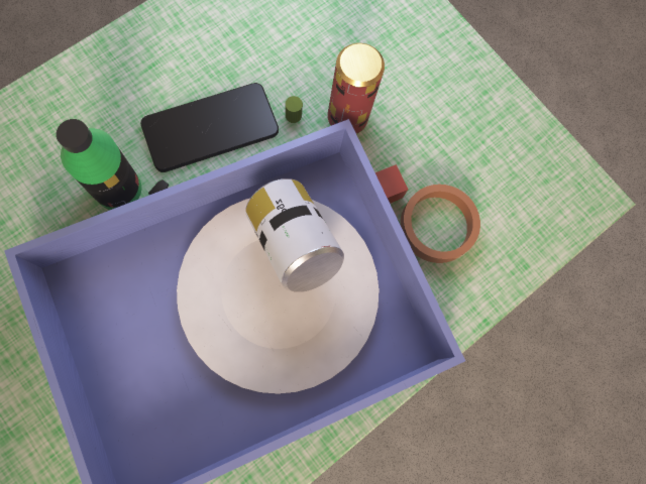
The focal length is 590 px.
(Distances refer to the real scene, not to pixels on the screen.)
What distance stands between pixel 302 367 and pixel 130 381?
19.4cm

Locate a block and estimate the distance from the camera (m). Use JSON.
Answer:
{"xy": [392, 184], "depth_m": 0.710}

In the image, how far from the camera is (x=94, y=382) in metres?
0.663

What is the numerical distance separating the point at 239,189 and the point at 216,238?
6.9 centimetres

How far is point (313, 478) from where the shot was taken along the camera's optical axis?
0.657m

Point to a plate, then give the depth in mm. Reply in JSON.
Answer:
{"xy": [267, 317], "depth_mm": 689}

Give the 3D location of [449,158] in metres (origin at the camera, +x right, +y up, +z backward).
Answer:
(0.163, 0.107, -0.760)

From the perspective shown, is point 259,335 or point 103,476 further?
point 259,335

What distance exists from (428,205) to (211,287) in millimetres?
287

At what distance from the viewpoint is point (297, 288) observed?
636 mm

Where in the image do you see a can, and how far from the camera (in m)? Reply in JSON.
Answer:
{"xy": [355, 85], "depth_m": 0.631}

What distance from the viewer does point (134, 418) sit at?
0.656 metres

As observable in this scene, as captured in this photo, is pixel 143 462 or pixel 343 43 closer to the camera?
pixel 143 462

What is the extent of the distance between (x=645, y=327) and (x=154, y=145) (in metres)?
1.247

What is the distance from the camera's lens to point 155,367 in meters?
0.671

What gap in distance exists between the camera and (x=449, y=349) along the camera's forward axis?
0.632 metres

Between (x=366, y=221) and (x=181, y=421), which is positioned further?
(x=366, y=221)

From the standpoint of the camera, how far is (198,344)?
66.7 centimetres

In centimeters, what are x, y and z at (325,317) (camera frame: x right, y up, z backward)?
(0.3, -8.8, -69.4)

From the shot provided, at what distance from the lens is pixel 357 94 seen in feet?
2.126
